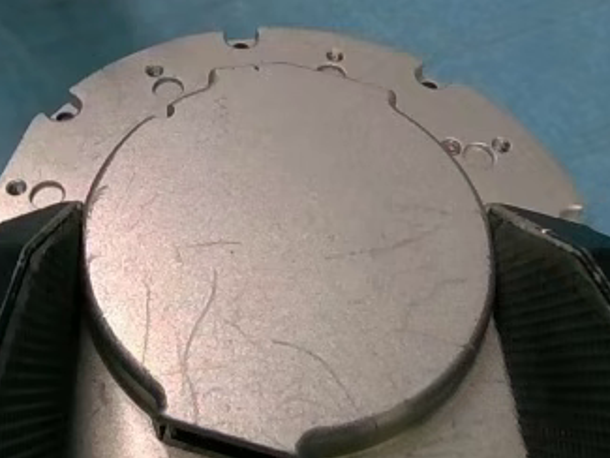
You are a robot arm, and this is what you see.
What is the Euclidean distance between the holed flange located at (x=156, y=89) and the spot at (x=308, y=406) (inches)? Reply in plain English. The distance separating the holed flange located at (x=156, y=89) and the spot at (x=308, y=406) is roughly 2.2 inches.
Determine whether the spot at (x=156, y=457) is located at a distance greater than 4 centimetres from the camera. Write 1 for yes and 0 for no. 1
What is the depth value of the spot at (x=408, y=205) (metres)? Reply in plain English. In camera coordinates, the spot at (x=408, y=205) has a depth of 0.102 metres.
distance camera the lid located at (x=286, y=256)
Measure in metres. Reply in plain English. Along the camera's viewing axis, the lid located at (x=286, y=256) is 0.096 metres out.
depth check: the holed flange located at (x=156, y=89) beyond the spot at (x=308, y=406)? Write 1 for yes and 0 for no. 1
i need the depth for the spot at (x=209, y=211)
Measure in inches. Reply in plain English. Relative to the camera, the spot at (x=209, y=211) sits at a depth of 3.9 inches.
